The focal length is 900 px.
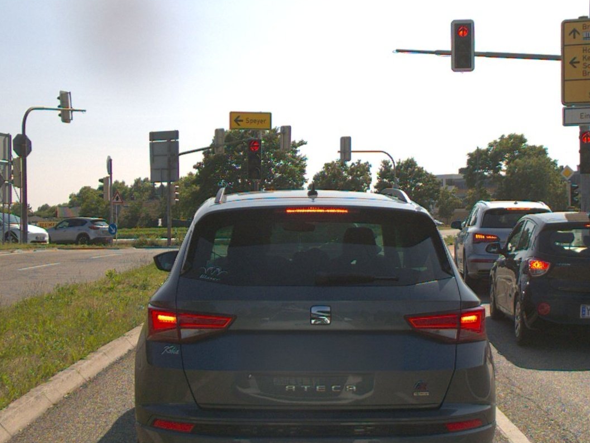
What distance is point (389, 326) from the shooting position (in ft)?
13.1

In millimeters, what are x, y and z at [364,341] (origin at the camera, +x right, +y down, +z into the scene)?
(314, 518, 4088)

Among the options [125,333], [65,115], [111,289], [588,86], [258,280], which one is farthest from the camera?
[65,115]

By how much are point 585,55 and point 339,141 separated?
27.4 metres

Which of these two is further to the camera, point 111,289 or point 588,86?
point 588,86

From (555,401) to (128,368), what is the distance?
3.96 meters

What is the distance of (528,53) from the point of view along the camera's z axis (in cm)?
2508

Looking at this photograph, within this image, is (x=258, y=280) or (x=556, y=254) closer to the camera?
(x=258, y=280)

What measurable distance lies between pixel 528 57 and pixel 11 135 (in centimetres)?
2061

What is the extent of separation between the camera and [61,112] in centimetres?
4001

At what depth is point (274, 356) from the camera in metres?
3.86

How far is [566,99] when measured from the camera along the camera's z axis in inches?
974

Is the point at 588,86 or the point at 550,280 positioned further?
the point at 588,86

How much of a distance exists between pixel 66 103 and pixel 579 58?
2377 cm

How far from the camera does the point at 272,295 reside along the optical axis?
4014mm

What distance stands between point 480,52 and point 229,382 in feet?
74.3

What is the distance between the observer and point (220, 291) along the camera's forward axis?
13.0 feet

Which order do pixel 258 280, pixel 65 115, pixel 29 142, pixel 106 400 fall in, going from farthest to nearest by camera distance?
pixel 65 115
pixel 29 142
pixel 106 400
pixel 258 280

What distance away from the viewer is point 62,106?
40.1 metres

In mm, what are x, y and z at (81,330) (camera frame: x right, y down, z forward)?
(-2330, 1134, 9825)

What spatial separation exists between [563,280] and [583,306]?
0.35 m

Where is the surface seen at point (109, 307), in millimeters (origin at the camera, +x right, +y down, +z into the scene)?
(-2518, 1110, 12210)

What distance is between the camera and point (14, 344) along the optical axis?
30.1ft
